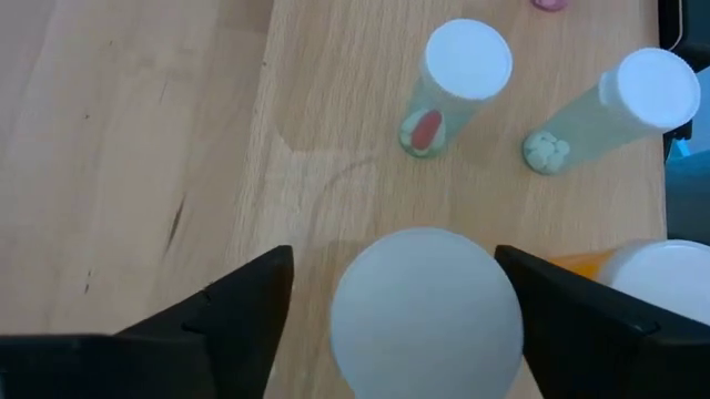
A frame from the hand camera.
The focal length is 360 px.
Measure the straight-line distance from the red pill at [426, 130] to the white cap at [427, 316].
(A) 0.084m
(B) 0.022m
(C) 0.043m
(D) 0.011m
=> A
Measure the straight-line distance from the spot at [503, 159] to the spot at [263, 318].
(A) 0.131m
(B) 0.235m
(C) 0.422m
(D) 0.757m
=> A
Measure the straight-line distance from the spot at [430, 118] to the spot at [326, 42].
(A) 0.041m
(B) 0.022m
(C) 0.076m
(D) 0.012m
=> C
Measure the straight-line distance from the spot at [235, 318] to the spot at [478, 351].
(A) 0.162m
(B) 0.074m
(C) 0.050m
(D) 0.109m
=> C
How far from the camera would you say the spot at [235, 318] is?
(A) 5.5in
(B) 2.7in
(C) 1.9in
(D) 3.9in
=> B
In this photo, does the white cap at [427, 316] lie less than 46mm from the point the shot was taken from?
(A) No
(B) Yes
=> A
